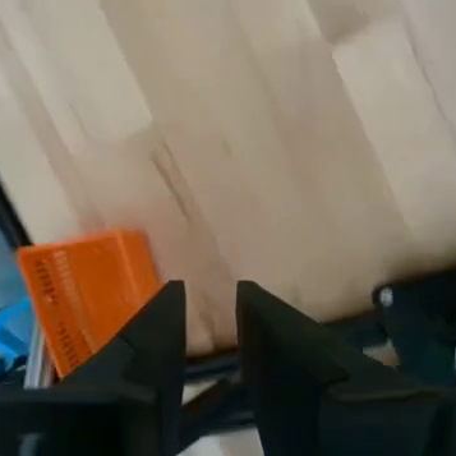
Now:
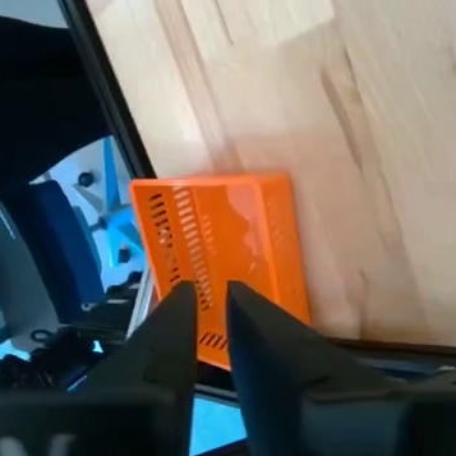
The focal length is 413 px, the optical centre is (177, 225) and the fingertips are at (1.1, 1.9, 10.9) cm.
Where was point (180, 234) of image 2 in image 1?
[63, 293]
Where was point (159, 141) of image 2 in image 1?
[36, 218]
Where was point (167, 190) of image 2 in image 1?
[49, 255]
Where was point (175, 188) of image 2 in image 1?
[55, 251]
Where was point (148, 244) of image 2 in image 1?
[37, 307]
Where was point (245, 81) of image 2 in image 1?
[102, 166]
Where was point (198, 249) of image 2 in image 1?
[79, 305]
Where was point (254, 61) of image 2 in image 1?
[107, 153]
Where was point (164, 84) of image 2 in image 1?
[38, 174]
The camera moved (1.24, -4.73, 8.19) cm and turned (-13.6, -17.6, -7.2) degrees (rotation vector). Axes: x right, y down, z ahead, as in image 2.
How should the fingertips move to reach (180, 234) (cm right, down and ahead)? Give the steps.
Same point in image 1: (63, 293)
Lens distortion: small
Corrected for the turn = (63, 293) rotated by (13.6, 17.6, 7.2) degrees = (192, 187)
Parallax in y = 187 − 234 = -47 px
Pixels from centre = 187 − 225 = -38 px
Depth = (focal length × move down − pixels from centre × move ahead) / parallax = (413 × (-4.73) − (-38) × 8.19) / (-47) = (-1953.49 − (-311.22)) / (-47) = -1642.27 / (-47) = 34.9 cm
Right of the camera = (x − centre x) × depth / focal length = (180 − 177) × 34.9 / 413 = 0.3 cm
Down from the camera = (y − centre y) × depth / focal length = (234 − 225) × 34.9 / 413 = 0.8 cm
From the fingertips = (right, down, depth) − fingertips = (0.3, 0.8, 34.9) − (1.1, 1.9, 10.9) = (-0.8, -1.1, 24.0) cm
Would closing now pinch that exact spot? no
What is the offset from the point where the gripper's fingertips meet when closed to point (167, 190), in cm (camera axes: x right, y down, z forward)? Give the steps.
Same point in image 1: (49, 255)
Lens distortion: small
Corrected for the turn = (49, 255) rotated by (13.6, 17.6, 7.2) degrees = (183, 149)
Parallax in y = 149 − 190 = -41 px
Pixels from centre = 149 − 225 = -76 px
Depth = (focal length × move down − pixels from centre × move ahead) / parallax = (413 × (-4.73) − (-76) × 8.19) / (-41) = (-1953.49 − (-622.44)) / (-41) = -1331.05 / (-41) = 32.5 cm
Right of the camera = (x − centre x) × depth / focal length = (167 − 177) × 32.5 / 413 = -0.8 cm
Down from the camera = (y − centre y) × depth / focal length = (190 − 225) × 32.5 / 413 = -2.8 cm
From the fingertips = (right, down, depth) − fingertips = (-0.8, -2.8, 32.5) − (1.1, 1.9, 10.9) = (-1.9, -4.7, 21.6) cm
Would closing now pinch that exact spot? no
